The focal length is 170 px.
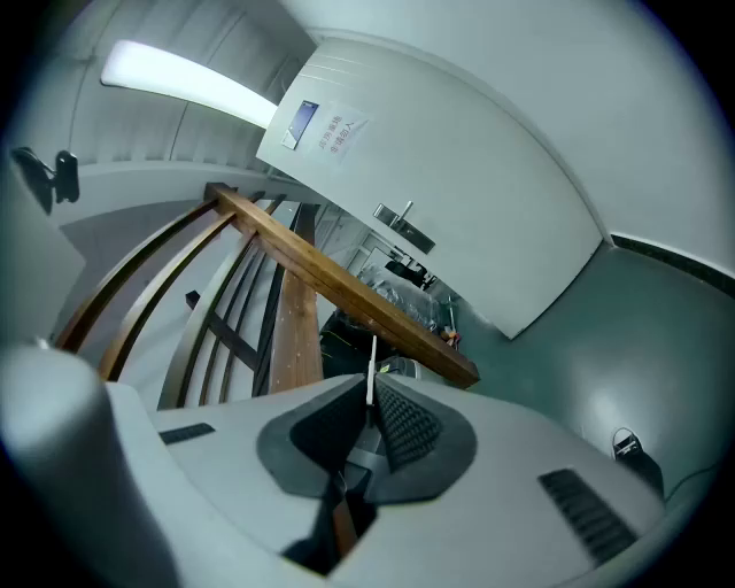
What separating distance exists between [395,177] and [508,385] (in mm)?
1277

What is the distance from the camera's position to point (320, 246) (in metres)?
4.271

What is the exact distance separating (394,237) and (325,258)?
417 millimetres

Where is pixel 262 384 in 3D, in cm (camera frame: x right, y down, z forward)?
(-76.6, 65.8, 104.3)

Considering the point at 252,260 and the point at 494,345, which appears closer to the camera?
the point at 494,345

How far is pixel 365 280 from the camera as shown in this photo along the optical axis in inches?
58.51

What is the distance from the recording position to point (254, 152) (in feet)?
3.959

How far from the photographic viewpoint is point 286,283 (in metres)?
0.879

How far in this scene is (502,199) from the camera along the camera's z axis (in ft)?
2.082

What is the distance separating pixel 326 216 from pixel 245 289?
216.9 cm

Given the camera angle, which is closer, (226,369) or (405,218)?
(405,218)

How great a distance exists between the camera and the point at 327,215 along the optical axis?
3.408m

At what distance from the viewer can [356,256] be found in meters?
4.959

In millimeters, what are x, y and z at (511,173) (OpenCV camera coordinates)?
(651, -543, 569)

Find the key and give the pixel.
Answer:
(371, 365)

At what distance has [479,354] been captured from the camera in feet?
3.689

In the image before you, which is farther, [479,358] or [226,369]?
[226,369]

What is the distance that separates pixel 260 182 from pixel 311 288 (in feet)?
4.232
